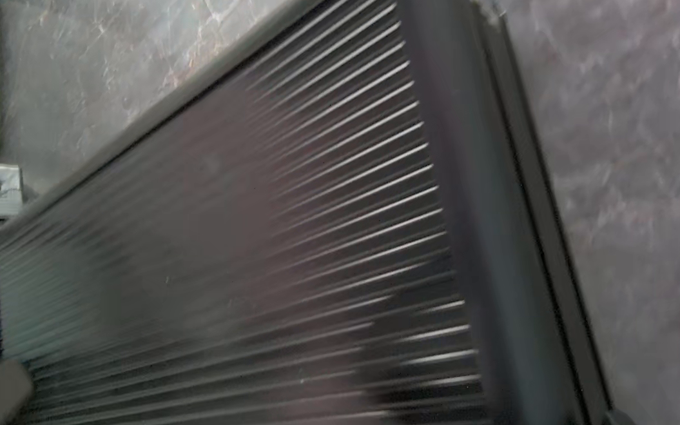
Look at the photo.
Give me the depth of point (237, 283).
146 mm

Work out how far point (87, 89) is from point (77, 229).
209 mm

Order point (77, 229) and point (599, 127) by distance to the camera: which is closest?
point (599, 127)

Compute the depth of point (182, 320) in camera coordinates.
164 mm

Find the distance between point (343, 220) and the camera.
120 mm

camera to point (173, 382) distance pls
165 mm

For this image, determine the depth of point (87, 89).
384 mm

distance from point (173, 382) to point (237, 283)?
46 mm

